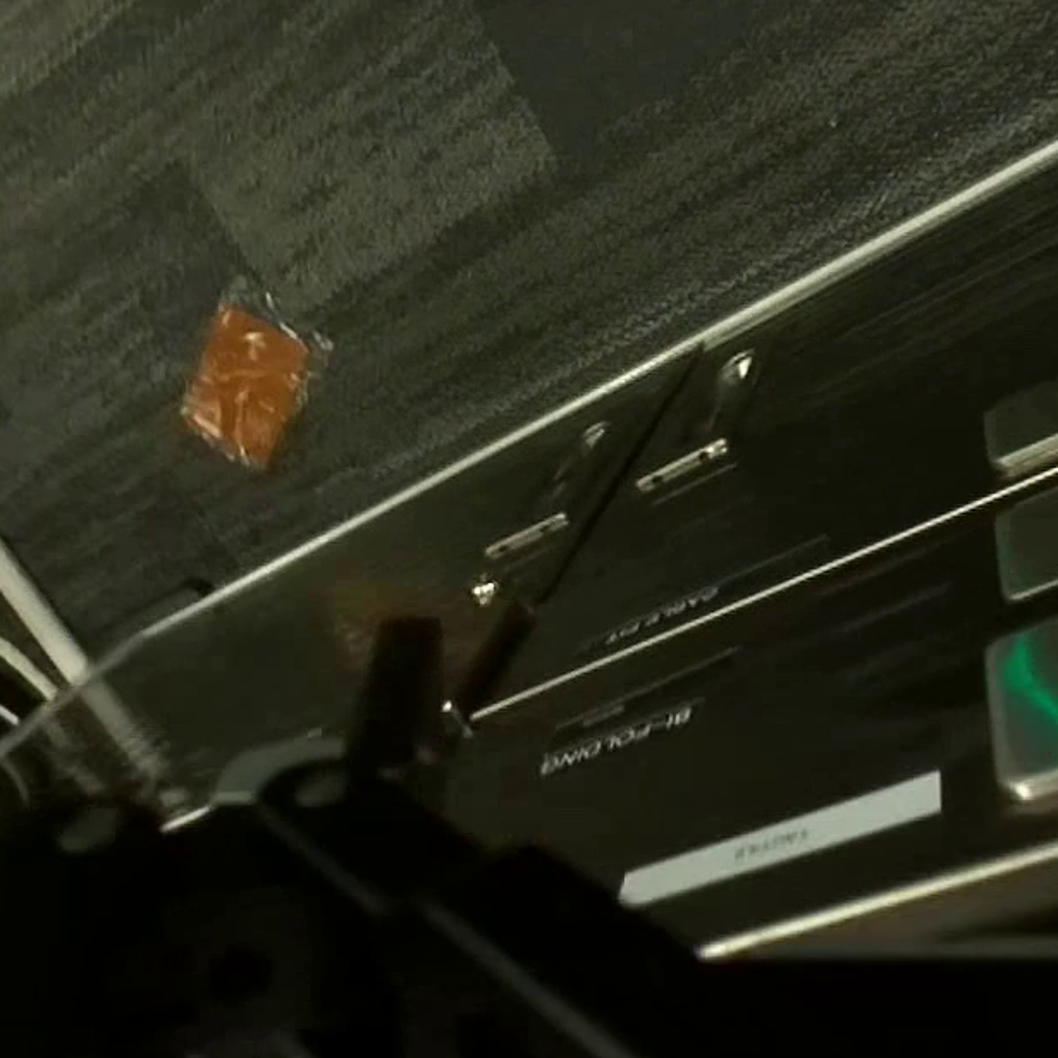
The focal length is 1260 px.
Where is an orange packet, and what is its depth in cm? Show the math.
Pixel: (250, 387)
Opposite edges: (200, 349), (306, 402)
Span in pixels = √((306 - 200)² + (402 - 349)²) = 119 px
Physical span ≈ 11.1 cm
Distance from the camera = focal length × physical span / span in pixels = 1260 × 11.1 / 119 = 117.5 cm
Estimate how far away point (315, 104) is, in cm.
105.0
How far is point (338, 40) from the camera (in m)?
1.02
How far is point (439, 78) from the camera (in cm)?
101.6
